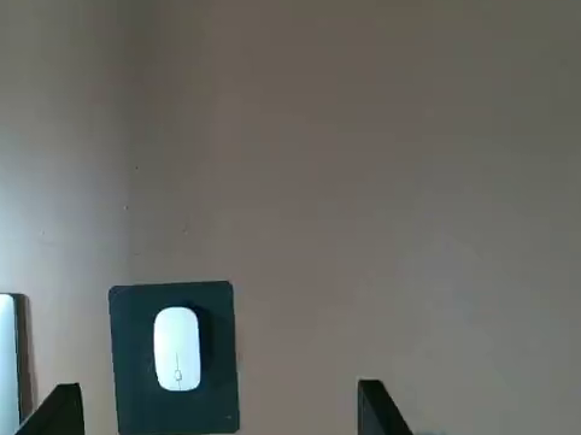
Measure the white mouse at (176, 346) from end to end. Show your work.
Real size ≈ 10.7 cm
Opposite edges: (174, 307), (179, 390)
Size in the image = √((179 − 174)² + (390 − 307)²) = 83 px
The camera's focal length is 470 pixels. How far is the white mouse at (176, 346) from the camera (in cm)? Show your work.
Depth = focal length × real size / size in the image = 470 × 10.7 / 83 = 60.6 cm
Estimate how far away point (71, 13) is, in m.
0.591
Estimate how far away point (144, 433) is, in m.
0.627
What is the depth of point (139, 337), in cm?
61.9
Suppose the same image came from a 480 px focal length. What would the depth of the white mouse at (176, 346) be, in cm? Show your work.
Depth = focal length × real size / size in the image = 480 × 10.7 / 83 = 61.9 cm
